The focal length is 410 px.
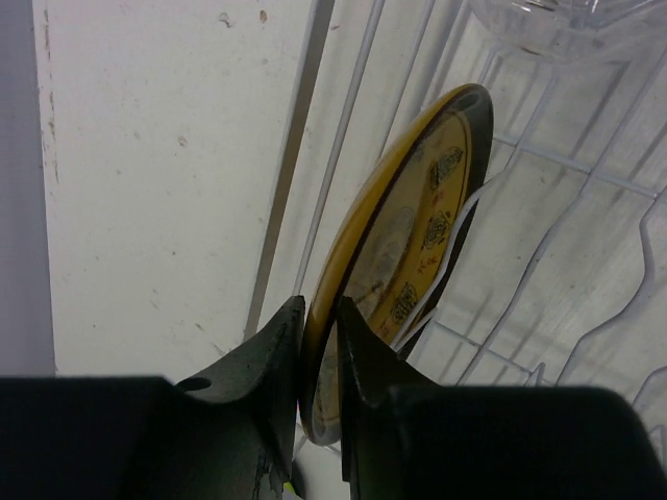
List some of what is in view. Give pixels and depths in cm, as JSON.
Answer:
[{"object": "plate", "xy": [417, 229], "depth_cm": 19.2}]

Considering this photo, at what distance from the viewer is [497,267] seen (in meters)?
0.228

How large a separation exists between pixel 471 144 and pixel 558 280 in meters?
0.094

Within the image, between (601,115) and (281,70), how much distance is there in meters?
0.171

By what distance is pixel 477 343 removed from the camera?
0.817ft

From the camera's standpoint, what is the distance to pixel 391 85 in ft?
0.713

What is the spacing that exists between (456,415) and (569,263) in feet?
0.688

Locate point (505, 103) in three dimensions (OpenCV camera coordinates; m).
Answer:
(0.081, -0.073, 0.197)

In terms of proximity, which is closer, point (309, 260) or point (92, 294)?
point (309, 260)

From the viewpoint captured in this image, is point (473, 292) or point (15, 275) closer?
point (473, 292)

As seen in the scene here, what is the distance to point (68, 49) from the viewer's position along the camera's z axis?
31.0 centimetres

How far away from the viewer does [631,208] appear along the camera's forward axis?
0.191 metres

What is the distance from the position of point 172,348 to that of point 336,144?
0.269m

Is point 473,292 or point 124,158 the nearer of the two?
point 473,292

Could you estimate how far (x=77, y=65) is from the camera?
31.2 cm

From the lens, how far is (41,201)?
40.1 cm

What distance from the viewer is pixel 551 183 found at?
0.661 ft

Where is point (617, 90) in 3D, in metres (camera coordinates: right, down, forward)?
(0.122, -0.072, 0.177)
